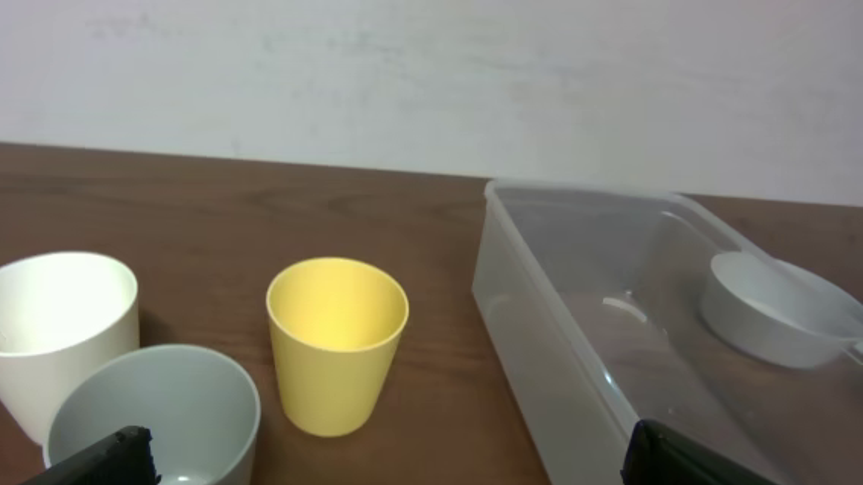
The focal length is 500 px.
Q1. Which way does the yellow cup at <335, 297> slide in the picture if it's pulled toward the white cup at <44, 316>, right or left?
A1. left

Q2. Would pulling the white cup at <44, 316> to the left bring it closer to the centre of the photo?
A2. no

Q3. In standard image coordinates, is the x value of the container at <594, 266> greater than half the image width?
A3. yes

